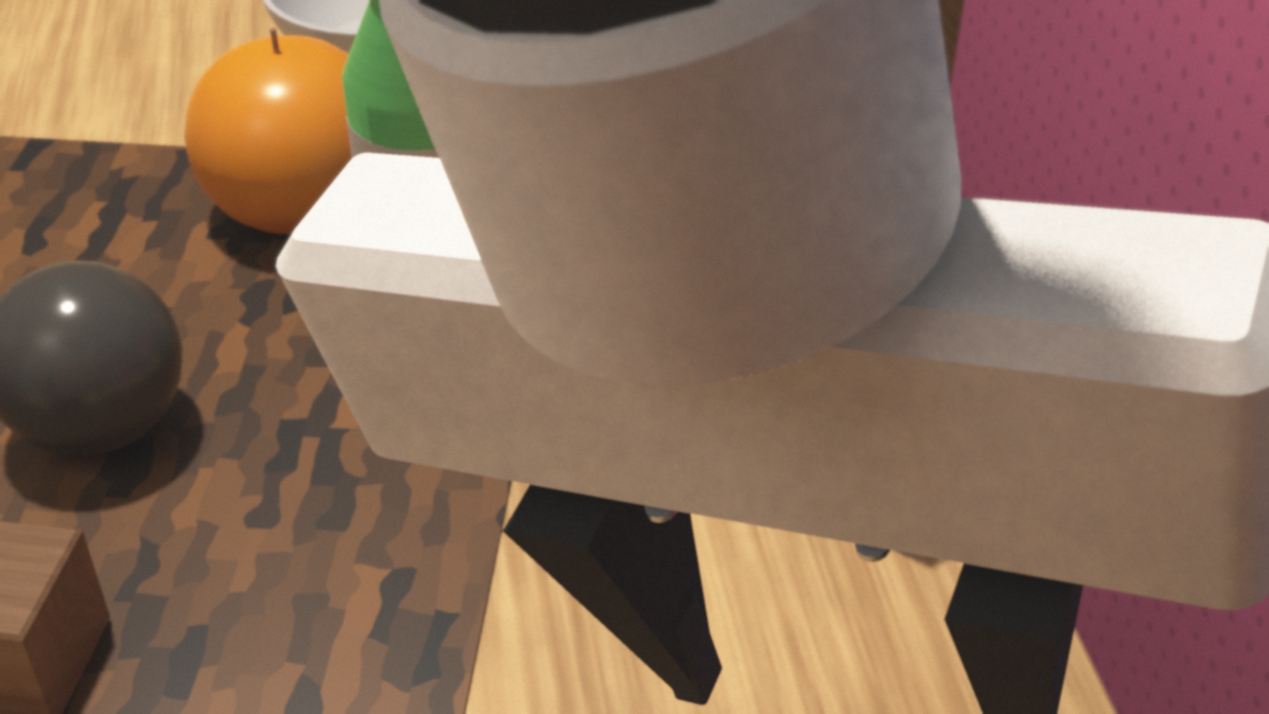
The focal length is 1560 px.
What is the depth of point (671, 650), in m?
0.278
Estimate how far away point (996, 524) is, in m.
0.203
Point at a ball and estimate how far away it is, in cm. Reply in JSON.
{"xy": [85, 358], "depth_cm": 50.4}
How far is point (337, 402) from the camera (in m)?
0.569
